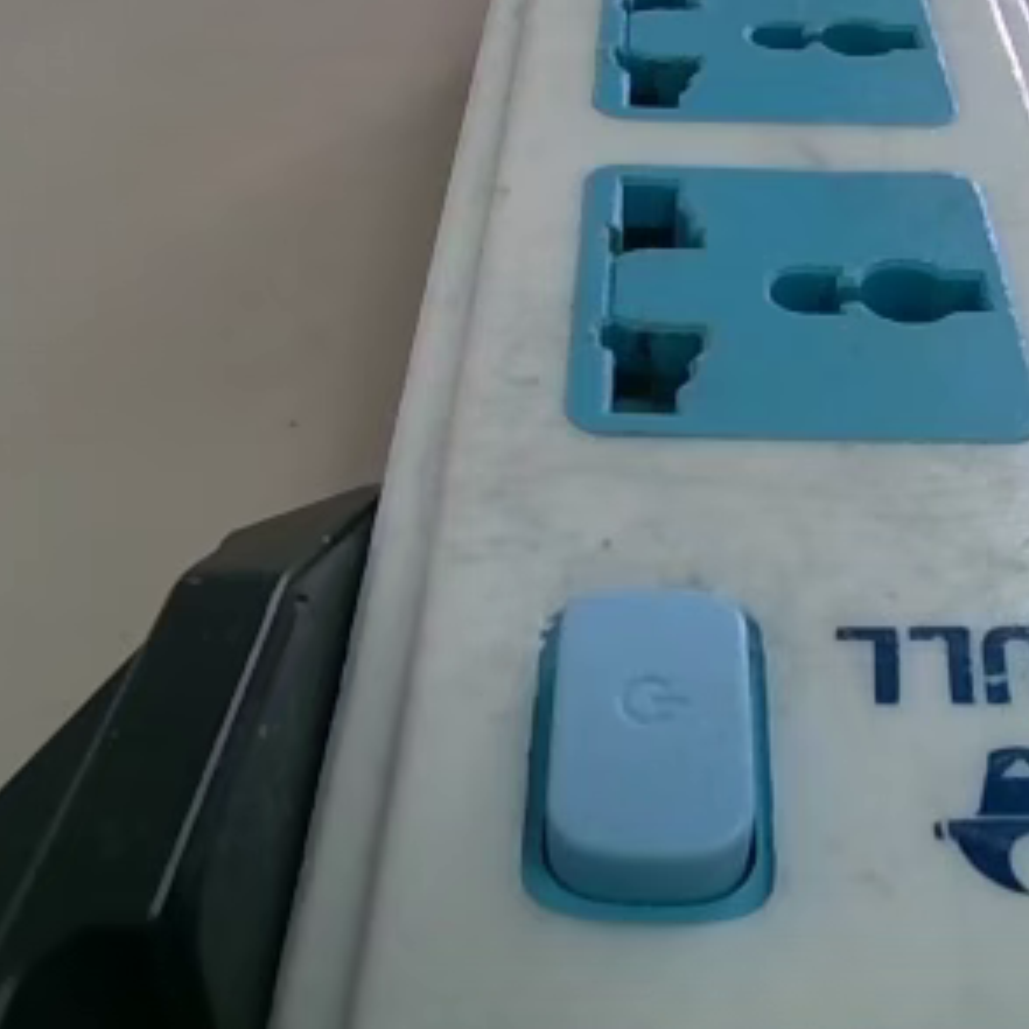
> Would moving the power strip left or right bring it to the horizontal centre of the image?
left
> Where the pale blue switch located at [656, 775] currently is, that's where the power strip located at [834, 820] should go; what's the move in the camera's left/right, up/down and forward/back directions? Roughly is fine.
1 cm to the left, then 0 cm up, then 0 cm back
